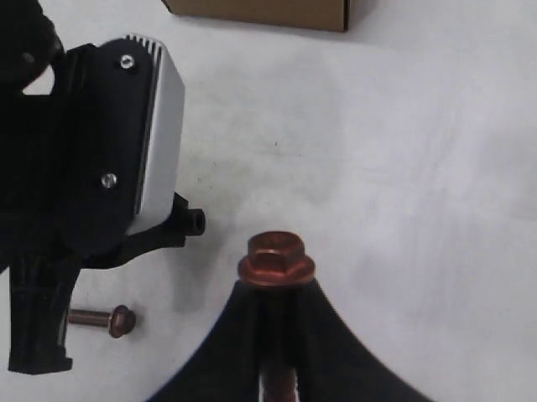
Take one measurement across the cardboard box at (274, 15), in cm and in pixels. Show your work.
Physical size ≈ 12.3 cm
Edge pixels: (188, 15), (349, 15)
Size in pixels = 349 − 188 = 161 px
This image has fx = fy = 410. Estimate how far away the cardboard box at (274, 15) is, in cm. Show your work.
Depth = focal length × physical size ÷ size in pixels = 410 × 12.3 ÷ 161 = 31.3 cm
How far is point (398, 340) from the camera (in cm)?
24.5
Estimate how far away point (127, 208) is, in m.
0.136
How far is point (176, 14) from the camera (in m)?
0.321
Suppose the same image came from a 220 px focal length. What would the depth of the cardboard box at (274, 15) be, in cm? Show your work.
Depth = focal length × physical size ÷ size in pixels = 220 × 12.3 ÷ 161 = 16.8 cm
